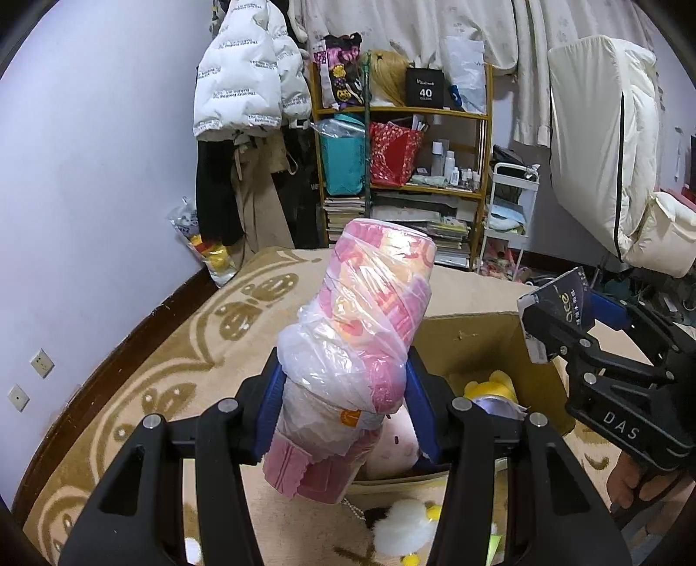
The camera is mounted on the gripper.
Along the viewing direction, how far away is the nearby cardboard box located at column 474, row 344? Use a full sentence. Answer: The camera sees the nearby cardboard box located at column 474, row 344 at a depth of 27.3 centimeters.
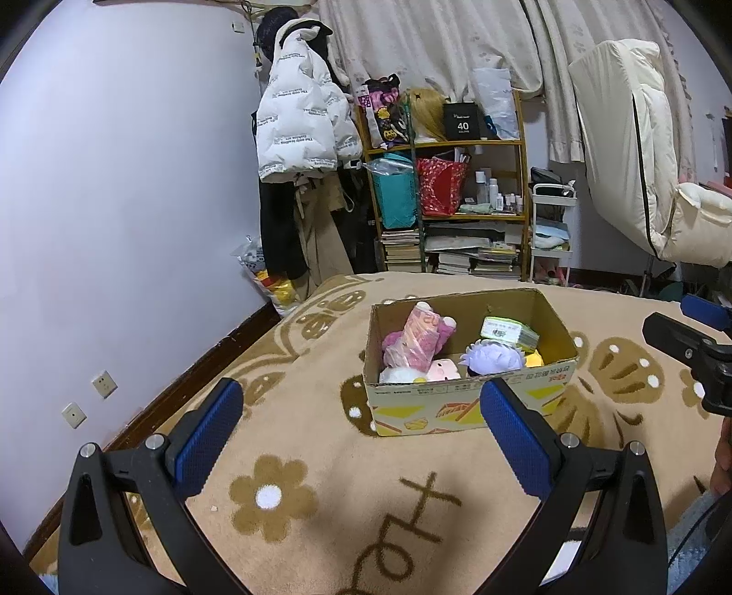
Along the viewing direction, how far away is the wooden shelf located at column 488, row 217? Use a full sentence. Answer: The camera sees the wooden shelf located at column 488, row 217 at a depth of 108.4 centimeters.
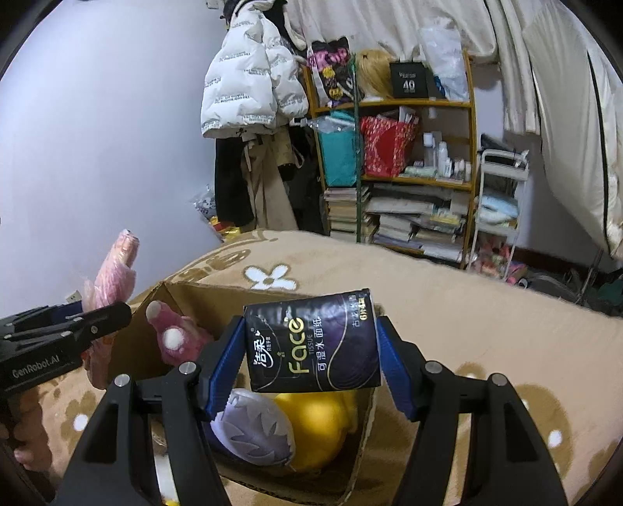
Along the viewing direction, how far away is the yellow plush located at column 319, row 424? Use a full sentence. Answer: The camera sees the yellow plush located at column 319, row 424 at a depth of 15.0 centimeters.
